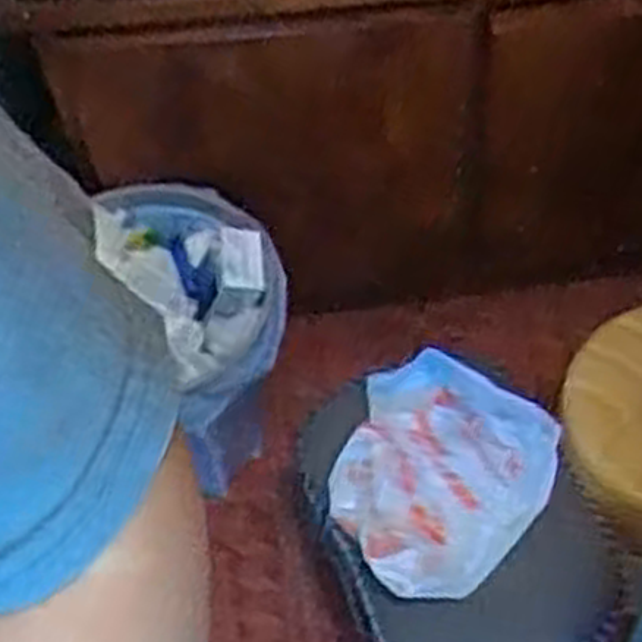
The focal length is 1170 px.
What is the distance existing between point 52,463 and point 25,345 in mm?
23

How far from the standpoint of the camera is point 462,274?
1.56 m

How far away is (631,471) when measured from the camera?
1.11 metres

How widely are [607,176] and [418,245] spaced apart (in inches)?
10.32

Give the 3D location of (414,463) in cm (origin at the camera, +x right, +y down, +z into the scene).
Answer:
(8.9, 13.7, 110.8)

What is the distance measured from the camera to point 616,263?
1500 mm

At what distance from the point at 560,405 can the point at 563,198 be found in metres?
0.38

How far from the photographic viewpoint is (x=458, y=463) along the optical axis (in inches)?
43.42

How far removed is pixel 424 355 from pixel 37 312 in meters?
0.95

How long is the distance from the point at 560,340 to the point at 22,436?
123.8 centimetres

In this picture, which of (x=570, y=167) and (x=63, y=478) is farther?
(x=570, y=167)

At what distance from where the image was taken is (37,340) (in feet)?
0.72

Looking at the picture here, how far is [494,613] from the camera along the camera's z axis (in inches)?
41.53

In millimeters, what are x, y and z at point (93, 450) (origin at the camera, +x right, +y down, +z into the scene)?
(-44, 25, 230)

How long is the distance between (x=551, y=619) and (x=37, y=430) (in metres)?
0.90

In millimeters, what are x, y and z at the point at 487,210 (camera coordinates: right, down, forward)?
(209, -136, 1474)

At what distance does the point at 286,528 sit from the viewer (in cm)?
129.9

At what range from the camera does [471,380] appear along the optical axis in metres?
1.13

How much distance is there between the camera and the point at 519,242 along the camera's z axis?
4.931ft
